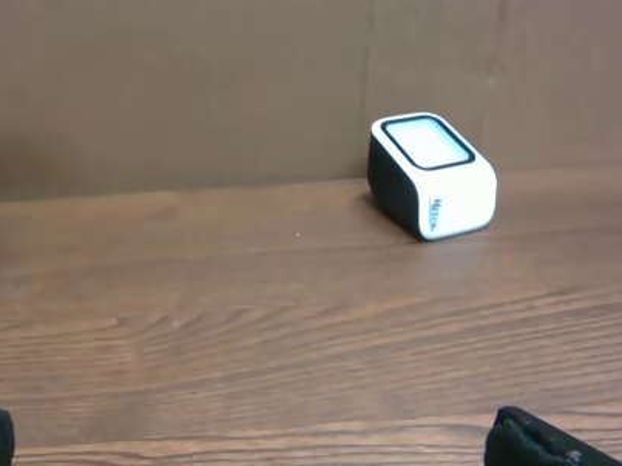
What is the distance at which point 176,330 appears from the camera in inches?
14.71

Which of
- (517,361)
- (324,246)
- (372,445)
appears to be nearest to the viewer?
(372,445)

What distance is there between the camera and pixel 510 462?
93mm

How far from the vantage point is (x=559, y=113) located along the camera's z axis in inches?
25.44

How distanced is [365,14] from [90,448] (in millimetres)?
497

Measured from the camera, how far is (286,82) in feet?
1.91

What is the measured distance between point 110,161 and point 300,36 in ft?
0.88

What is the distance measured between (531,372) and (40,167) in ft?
1.85

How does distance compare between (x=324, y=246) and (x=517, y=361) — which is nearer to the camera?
(x=517, y=361)

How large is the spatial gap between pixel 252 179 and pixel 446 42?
0.27 meters

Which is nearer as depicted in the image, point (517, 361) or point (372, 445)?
point (372, 445)

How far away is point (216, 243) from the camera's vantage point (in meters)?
0.49

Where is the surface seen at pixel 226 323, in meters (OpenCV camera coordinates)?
(-0.067, 0.070, 0.383)

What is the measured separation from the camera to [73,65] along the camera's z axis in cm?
54.1

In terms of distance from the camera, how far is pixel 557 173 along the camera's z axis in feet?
2.15

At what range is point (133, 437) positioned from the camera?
11.22 inches

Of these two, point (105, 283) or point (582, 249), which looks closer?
point (105, 283)

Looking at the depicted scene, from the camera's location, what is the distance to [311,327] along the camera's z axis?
1.251 feet

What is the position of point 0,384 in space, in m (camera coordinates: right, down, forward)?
(-0.212, 0.104, 0.314)

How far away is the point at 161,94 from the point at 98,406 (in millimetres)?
382

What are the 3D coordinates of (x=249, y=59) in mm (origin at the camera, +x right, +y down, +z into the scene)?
(-71, -195, 565)

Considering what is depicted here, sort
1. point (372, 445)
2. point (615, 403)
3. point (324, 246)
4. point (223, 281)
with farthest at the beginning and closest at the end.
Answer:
point (324, 246), point (223, 281), point (615, 403), point (372, 445)

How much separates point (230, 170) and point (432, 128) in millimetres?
241
